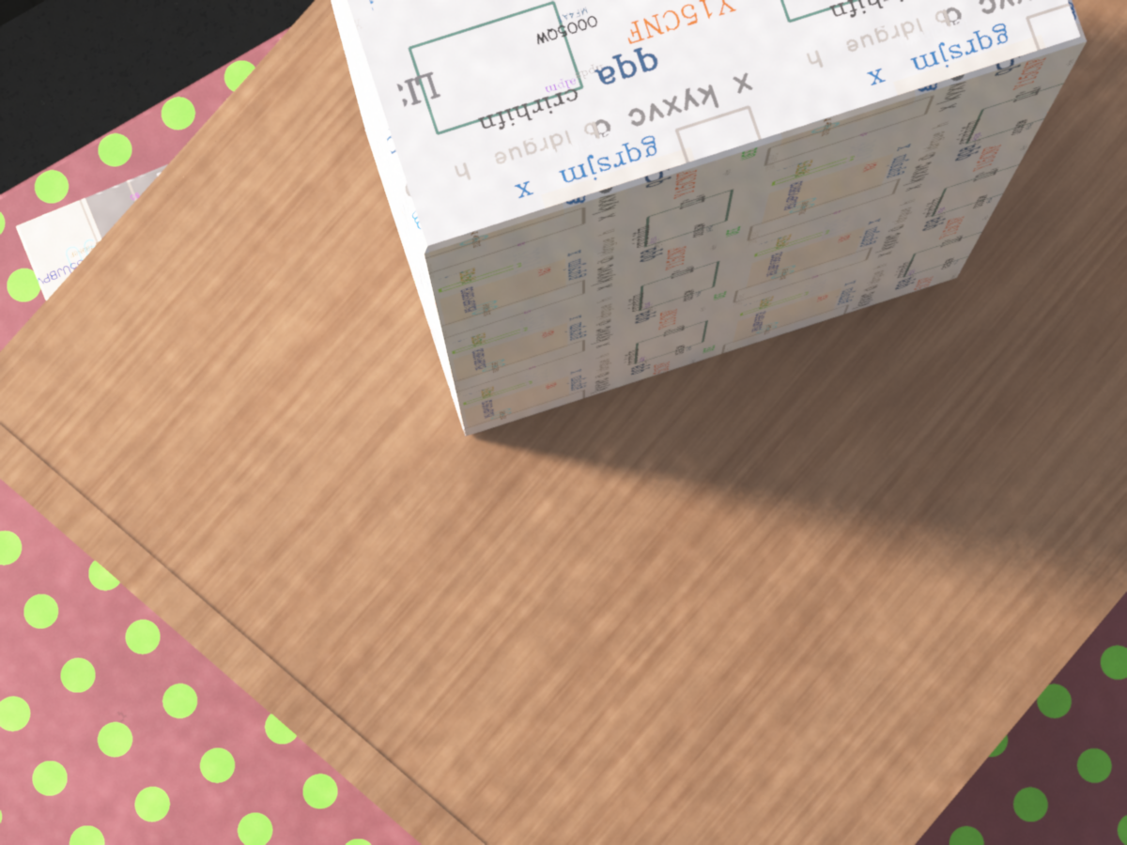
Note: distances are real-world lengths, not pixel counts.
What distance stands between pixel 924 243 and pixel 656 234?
99 millimetres

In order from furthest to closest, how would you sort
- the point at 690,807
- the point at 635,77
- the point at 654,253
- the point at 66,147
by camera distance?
the point at 66,147 → the point at 690,807 → the point at 654,253 → the point at 635,77

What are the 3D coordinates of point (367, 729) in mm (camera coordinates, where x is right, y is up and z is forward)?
(-37, -58, 640)

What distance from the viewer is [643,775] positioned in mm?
639

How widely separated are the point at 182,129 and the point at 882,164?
0.696 meters

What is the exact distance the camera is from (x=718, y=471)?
0.648 m

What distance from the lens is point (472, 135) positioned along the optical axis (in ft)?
1.579

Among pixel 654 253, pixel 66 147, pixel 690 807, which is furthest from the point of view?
pixel 66 147

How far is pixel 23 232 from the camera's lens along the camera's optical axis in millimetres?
1159

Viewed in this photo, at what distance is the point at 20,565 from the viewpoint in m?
1.168

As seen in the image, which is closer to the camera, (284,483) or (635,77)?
(635,77)

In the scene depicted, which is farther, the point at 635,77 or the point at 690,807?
the point at 690,807

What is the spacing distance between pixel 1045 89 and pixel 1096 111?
0.508 feet

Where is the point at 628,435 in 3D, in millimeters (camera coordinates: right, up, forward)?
(13, -2, 649)

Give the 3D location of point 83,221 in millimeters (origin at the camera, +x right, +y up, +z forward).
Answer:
(-165, 69, 1159)

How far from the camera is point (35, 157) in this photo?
200.6 cm

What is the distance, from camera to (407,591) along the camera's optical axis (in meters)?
0.645

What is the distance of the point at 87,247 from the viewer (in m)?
1.158

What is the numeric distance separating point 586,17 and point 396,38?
0.027 meters

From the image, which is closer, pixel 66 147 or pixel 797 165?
pixel 797 165

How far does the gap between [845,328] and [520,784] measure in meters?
0.108

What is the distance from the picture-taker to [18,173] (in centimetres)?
200.5

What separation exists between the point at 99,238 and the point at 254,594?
1.745 feet
